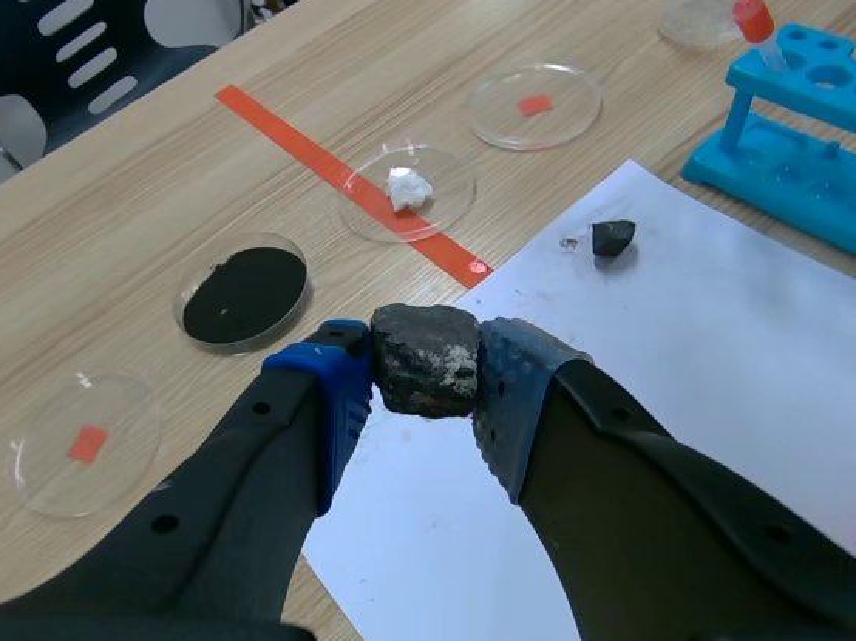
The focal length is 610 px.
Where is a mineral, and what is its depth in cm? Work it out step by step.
Position in the image: (427, 354)
Endpoints: (425, 308), (425, 416)
Apparent size = 416 - 308 = 108 px
True size ~ 2.6 cm
Distance = focal length * true size / apparent size = 610 * 2.6 / 108 = 14.7 cm
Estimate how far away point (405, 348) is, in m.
0.138
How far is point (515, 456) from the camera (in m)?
0.125
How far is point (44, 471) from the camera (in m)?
0.335
